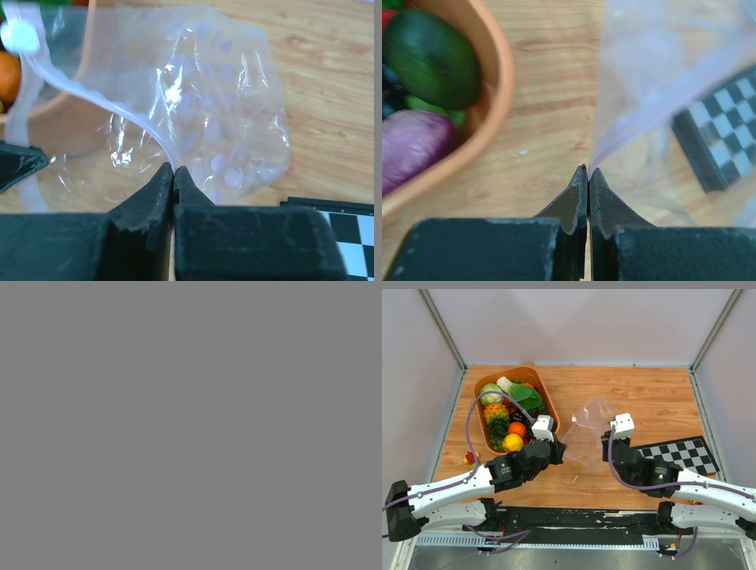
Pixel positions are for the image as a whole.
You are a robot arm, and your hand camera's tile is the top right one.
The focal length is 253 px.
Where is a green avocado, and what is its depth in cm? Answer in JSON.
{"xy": [433, 59], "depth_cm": 16.4}
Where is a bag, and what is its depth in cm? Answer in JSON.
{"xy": [667, 88], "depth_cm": 45.1}
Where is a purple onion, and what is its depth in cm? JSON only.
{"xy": [397, 146], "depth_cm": 16.3}
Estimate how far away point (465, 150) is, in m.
0.143
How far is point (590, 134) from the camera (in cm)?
36.5
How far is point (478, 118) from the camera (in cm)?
24.0
